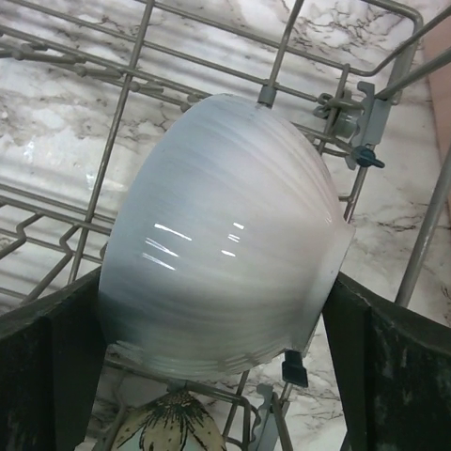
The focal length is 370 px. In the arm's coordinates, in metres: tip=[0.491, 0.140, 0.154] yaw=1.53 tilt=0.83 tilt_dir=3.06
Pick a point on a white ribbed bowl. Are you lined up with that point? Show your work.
White ribbed bowl: pixel (231, 237)
Spot straight below the gripper: (221, 276)
Error right in the image ≈ 0.003 m
Error up in the image ≈ 0.018 m
Image right, in the arm's axes = (cos(yaw), sin(yaw)) = (cos(1.53), sin(1.53)) = (0.041, 0.999)
Image up, in the arm's axes = (-sin(yaw), cos(yaw)) = (-0.999, 0.041)
Move = error right × image right + error up × image up = 0.003 × (0.041, 0.999) + 0.018 × (-0.999, 0.041) = (-0.018, 0.004) m
New position = tip + move = (0.491, 0.140) + (-0.018, 0.004) = (0.473, 0.144) m
Length of the move = √((-0.018)² + 0.004²) = 0.018 m
Lined up (within 0.02 m)? 0.018 < 0.02, so yes
